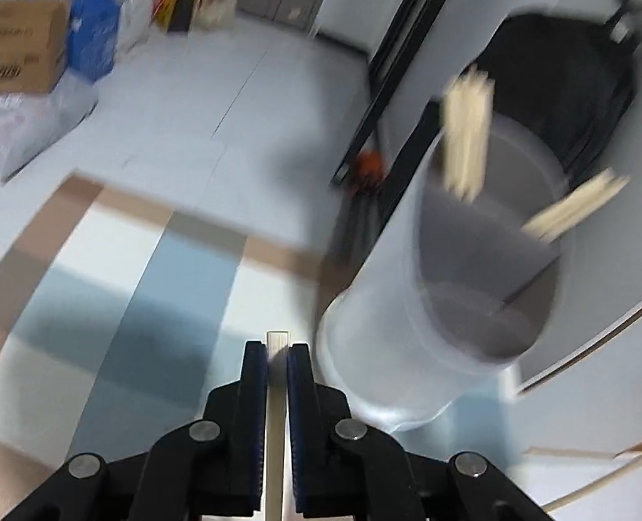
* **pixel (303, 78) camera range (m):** 1.588
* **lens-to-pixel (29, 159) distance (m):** 0.726
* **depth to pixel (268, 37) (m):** 1.802
